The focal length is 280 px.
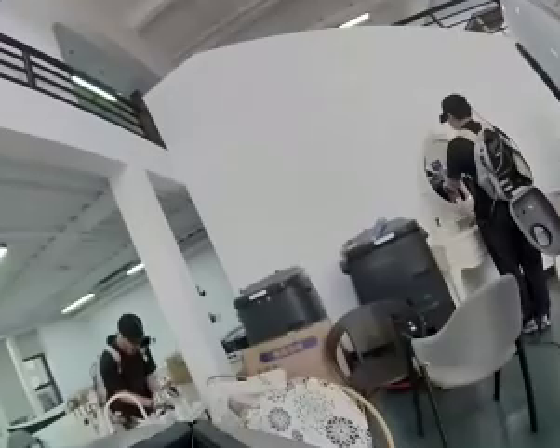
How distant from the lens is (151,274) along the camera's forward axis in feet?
5.97

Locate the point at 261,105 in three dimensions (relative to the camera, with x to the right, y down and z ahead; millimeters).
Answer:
(-138, -1136, 2713)

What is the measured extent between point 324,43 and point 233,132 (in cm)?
123.3

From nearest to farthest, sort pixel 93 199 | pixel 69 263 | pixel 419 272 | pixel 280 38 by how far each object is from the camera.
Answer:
1. pixel 419 272
2. pixel 93 199
3. pixel 280 38
4. pixel 69 263

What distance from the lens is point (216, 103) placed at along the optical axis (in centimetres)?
279.6

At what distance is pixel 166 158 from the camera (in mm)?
2638

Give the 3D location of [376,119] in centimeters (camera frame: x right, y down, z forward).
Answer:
(85.2, -90.1, 253.0)

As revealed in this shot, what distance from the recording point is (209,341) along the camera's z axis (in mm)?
1764

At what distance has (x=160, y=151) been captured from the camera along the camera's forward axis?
2.61 m

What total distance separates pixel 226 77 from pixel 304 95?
81.7 centimetres

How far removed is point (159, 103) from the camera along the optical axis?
293.7 cm

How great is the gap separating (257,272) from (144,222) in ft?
3.84

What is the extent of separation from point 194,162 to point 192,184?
0.23 meters

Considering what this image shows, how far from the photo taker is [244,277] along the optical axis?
2627mm

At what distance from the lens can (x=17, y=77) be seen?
1429 mm

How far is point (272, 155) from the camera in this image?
2.67 m

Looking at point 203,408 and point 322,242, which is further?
point 322,242

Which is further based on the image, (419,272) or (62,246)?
(62,246)

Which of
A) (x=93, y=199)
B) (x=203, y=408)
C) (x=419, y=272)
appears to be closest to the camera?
(x=203, y=408)

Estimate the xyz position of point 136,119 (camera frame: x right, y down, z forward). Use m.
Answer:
(-1.570, -1.286, 2.976)

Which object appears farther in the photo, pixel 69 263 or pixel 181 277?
pixel 69 263

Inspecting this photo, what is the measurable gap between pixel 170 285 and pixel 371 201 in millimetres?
1767

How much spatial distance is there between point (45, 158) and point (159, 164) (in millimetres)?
1156
